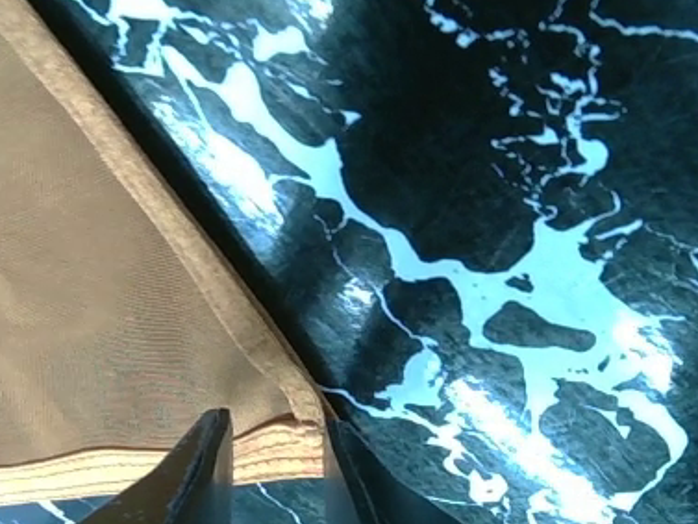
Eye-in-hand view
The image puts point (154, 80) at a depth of 11.0 cm.
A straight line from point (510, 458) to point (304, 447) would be 4.4 cm long.
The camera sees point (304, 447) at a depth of 16.0 cm.
